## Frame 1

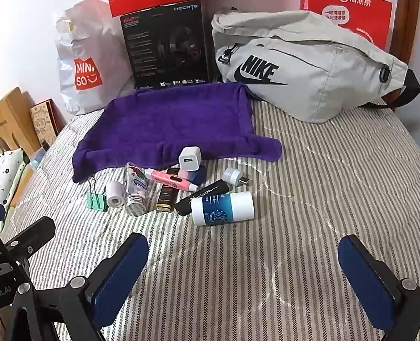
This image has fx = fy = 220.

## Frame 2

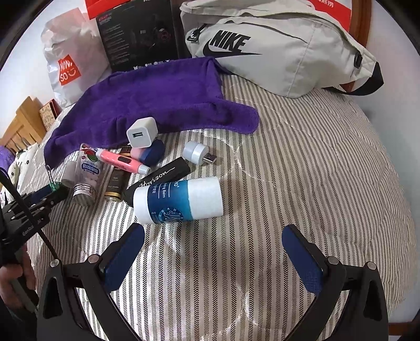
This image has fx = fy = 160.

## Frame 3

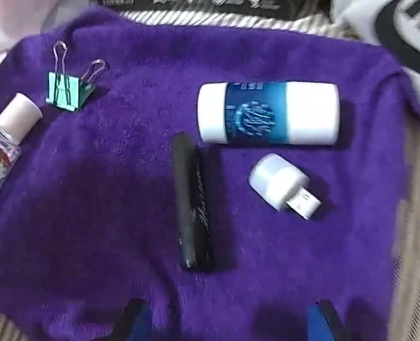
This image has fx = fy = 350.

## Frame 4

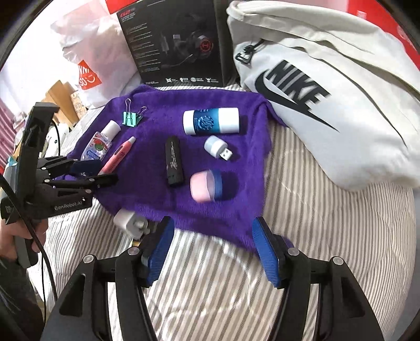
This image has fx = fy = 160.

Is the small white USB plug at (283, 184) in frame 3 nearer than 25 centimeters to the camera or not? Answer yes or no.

yes

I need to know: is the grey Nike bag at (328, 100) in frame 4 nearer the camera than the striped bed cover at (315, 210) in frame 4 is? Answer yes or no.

yes

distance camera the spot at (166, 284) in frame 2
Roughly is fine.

12 centimeters

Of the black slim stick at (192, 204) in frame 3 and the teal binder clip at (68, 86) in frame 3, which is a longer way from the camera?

the teal binder clip

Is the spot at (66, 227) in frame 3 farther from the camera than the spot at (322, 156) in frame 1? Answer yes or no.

no

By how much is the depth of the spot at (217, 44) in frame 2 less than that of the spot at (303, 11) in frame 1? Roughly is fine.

8 centimeters

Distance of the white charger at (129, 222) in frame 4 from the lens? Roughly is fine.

15 centimeters

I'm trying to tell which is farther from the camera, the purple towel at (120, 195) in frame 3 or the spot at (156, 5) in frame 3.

the spot at (156, 5) in frame 3

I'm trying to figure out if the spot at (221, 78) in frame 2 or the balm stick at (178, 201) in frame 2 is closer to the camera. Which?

the balm stick at (178, 201) in frame 2

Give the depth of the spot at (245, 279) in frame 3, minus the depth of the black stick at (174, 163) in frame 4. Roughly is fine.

-3 centimeters

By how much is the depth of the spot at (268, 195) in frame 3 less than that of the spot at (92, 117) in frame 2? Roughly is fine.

8 centimeters

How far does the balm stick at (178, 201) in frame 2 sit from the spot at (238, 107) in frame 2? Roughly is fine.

13 centimeters

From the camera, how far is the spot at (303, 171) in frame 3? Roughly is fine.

19 centimeters

